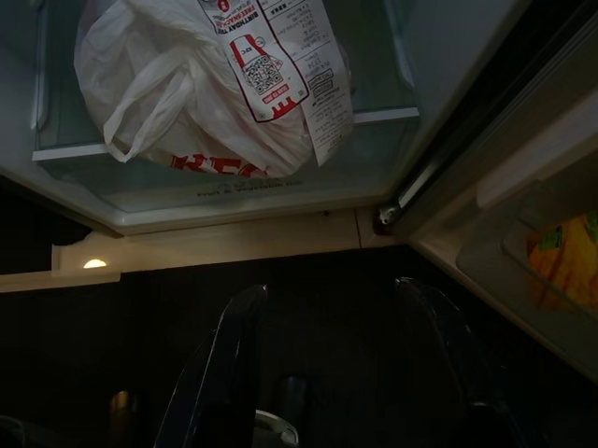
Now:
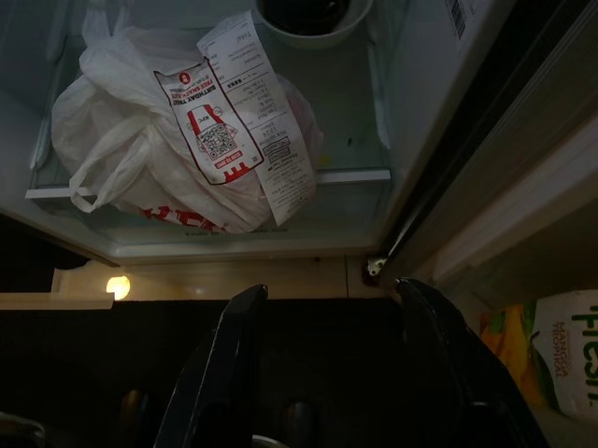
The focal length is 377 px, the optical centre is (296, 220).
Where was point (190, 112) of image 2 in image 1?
[232, 43]
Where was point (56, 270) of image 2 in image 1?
[54, 246]
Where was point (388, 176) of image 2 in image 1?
[417, 113]
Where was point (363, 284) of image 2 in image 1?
[375, 233]
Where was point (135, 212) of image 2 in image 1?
[166, 163]
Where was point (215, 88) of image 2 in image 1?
[257, 15]
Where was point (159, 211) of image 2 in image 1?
[194, 159]
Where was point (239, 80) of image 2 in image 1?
[284, 5]
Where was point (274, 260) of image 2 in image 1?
[283, 218]
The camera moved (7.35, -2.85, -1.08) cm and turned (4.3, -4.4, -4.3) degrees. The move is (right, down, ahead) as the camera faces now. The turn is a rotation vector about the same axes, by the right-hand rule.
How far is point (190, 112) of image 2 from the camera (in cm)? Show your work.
Same point in image 1: (232, 43)
Lens distortion: small
Corrected for the turn = (232, 43) rotated by (-4.3, 4.4, 4.3) degrees = (275, 75)
Disparity in x = 275 - 190 = 85 px
Pixels from centre = 275 - 296 = -21 px
Depth = (focal length * move right - pixels from centre * move ahead) / disparity = (377 * 7.35 - (-21) * (-1.08)) / 85 = (2770.95 - 22.68) / 85 = 2748.27 / 85 = 32.3 cm
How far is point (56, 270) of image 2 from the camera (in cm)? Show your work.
Same point in image 1: (54, 246)
Lens distortion: small
Corrected for the turn = (54, 246) rotated by (-4.3, 4.4, 4.3) degrees = (89, 256)
Disparity in x = 89 - 56 = 33 px
Pixels from centre = 89 - 296 = -207 px
Depth = (focal length * move right - pixels from centre * move ahead) / disparity = (377 * 7.35 - (-207) * (-1.08)) / 33 = (2770.95 - 223.56) / 33 = 2547.39 / 33 = 77.2 cm
